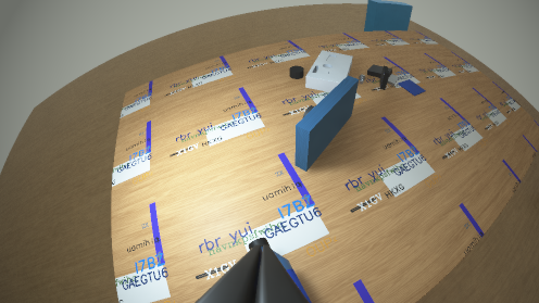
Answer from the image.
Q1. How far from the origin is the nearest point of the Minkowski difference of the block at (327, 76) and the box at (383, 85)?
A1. Roughly 10.1 centimetres.

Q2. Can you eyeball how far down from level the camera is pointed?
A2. Roughly 48 deg.

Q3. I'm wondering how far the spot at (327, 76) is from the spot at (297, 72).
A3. Roughly 9.7 centimetres.

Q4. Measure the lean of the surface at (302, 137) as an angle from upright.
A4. Roughly 0 deg.

